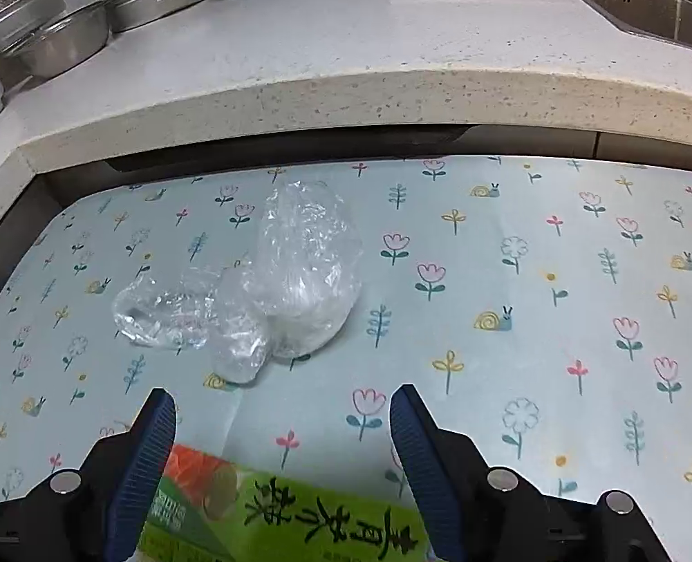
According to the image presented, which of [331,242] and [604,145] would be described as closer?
[331,242]

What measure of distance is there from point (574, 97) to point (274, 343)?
0.239 metres

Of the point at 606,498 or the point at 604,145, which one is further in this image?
the point at 604,145

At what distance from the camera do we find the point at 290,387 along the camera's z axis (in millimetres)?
196

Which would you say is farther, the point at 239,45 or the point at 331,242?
the point at 239,45

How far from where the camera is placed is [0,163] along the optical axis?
0.294 meters

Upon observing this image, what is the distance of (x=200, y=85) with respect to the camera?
0.281 m

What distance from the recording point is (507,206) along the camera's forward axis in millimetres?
249

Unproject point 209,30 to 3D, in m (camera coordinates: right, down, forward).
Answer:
(-0.139, -0.276, 0.394)

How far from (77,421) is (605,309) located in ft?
0.957

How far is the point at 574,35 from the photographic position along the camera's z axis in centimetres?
26.6

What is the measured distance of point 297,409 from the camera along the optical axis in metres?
0.188

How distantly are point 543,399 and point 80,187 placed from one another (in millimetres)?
420

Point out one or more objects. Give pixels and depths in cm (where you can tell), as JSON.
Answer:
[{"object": "floral tablecloth", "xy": [626, 267], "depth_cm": 20.5}, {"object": "green tea carton", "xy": [292, 544], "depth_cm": 13.1}, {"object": "crumpled clear plastic bag", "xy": [274, 275]}]

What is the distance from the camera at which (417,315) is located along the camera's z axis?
21.1 centimetres

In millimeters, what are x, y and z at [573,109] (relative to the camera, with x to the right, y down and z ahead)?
(154, -111, 239)

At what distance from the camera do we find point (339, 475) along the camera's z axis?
0.542 ft

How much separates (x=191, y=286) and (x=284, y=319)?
0.096 meters
